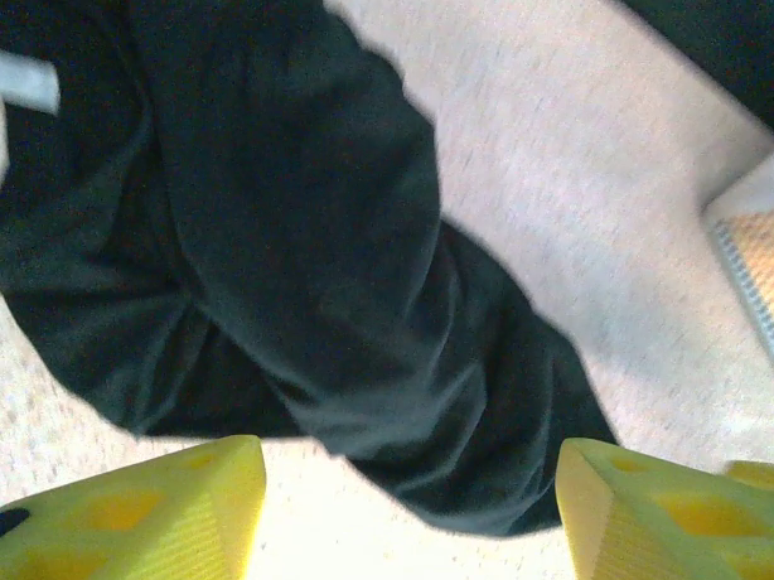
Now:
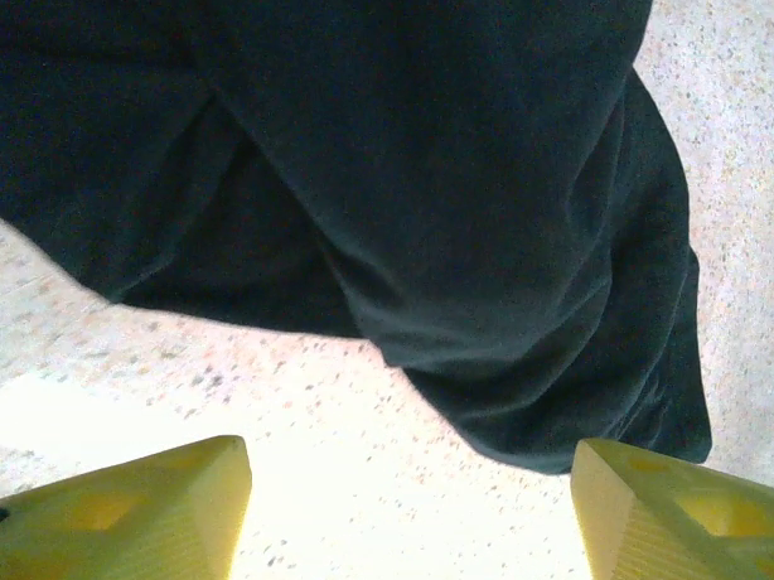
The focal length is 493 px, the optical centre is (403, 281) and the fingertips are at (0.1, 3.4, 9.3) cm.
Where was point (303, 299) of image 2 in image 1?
[263, 416]
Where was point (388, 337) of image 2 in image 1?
[323, 430]
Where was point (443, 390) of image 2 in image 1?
[381, 471]
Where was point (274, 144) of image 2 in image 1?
[225, 320]
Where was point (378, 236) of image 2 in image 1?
[296, 361]
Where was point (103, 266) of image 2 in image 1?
[133, 413]
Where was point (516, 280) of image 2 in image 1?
[388, 372]
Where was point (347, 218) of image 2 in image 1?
[276, 353]
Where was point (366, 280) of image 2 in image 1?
[294, 391]
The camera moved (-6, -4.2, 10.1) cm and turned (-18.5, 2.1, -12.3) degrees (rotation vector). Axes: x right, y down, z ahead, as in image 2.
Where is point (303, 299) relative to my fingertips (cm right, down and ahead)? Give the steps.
In image 1: (263, 416)
Lens distortion: small
Without the rotation = (263, 416) rotated by (18.5, -2.1, 12.3) degrees = (239, 221)
Disparity in y = 221 - 299 = -78 px
Pixels from centre = 221 - 281 = -60 px
Depth = (focal length * move down - pixels from centre * move ahead) / disparity = (493 * (-4.2) - (-60) * 10.1) / (-78) = (-2070.6 - (-606)) / (-78) = -1464.6 / (-78) = 18.8 cm
Right of the camera = (x - centre x) * depth / focal length = (303 - 403) * 18.8 / 493 = -3.8 cm
Down from the camera = (y - centre y) * depth / focal length = (299 - 281) * 18.8 / 493 = 0.7 cm
Offset = (right, down, depth) - fingertips = (-3.8, 0.7, 18.8) - (0.1, 3.4, 9.3) = (-3.9, -2.7, 9.5) cm
Between the fingers? no
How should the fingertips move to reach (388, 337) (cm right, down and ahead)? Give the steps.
In image 1: (323, 430)
Lens distortion: small
Without the rotation = (323, 430) rotated by (18.5, -2.1, 12.3) degrees = (295, 247)
Disparity in x = 295 - 388 = -93 px
Pixels from centre = 295 - 403 = -108 px
Depth = (focal length * move right - pixels from centre * move ahead) / disparity = (493 * (-6) - (-108) * 10.1) / (-93) = (-2958 - (-1090.8)) / (-93) = -1867.2 / (-93) = 20.1 cm
Right of the camera = (x - centre x) * depth / focal length = (388 - 403) * 20.1 / 493 = -0.6 cm
Down from the camera = (y - centre y) * depth / focal length = (337 - 281) * 20.1 / 493 = 2.3 cm
Offset = (right, down, depth) - fingertips = (-0.6, 2.3, 20.1) - (0.1, 3.4, 9.3) = (-0.7, -1.1, 10.8) cm
Between the fingers? no
